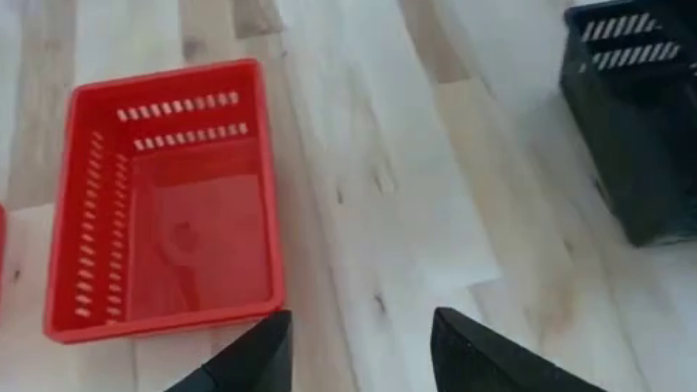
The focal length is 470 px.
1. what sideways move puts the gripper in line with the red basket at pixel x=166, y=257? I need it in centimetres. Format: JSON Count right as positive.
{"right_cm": -10.3}
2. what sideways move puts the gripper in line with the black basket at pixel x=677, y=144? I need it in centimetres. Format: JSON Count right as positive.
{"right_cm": 22.1}
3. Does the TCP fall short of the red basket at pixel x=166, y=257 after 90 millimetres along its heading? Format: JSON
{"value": true}
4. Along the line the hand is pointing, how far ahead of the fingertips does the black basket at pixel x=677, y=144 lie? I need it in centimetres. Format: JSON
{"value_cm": 20.5}
